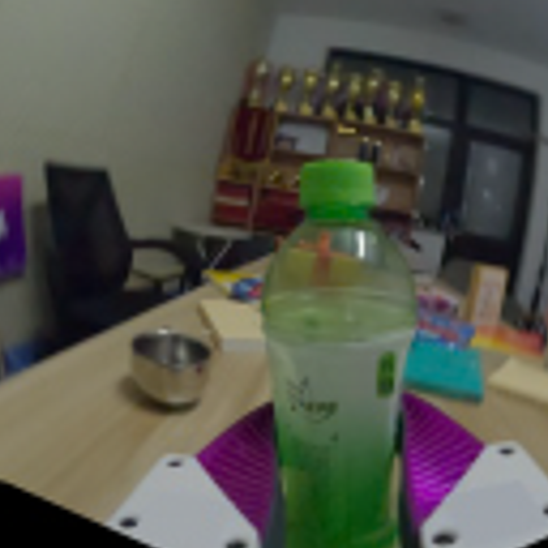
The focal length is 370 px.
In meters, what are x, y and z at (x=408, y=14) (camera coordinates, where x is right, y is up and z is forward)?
(1.187, 2.488, 2.777)

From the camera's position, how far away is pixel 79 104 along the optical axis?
150.8 cm

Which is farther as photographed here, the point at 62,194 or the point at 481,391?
the point at 62,194

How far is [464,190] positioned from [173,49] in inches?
113.36

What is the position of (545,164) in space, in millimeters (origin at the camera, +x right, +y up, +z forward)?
(2743, 1109, 2967)

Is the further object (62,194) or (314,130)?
(314,130)

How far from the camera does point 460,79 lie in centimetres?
307.7

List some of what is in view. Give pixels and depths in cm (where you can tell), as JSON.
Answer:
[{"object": "clear plastic bottle", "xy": [340, 374]}, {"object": "wooden table", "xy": [74, 417], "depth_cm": 28.8}, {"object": "small metal bowl", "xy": [173, 361]}, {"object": "black office chair", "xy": [96, 237], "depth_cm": 142.9}]

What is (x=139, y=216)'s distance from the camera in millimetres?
2314

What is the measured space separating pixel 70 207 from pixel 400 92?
123.18 inches

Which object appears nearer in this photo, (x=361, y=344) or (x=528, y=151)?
(x=361, y=344)

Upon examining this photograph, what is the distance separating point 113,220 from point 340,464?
1674mm

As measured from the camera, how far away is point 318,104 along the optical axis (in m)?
3.233

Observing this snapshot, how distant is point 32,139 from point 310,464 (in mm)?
1729

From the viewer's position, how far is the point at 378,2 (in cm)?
270.1

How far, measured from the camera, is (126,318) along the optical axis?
131.8 centimetres

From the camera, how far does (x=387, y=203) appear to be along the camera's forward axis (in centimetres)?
321.4

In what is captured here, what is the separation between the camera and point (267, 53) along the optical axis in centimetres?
344.8
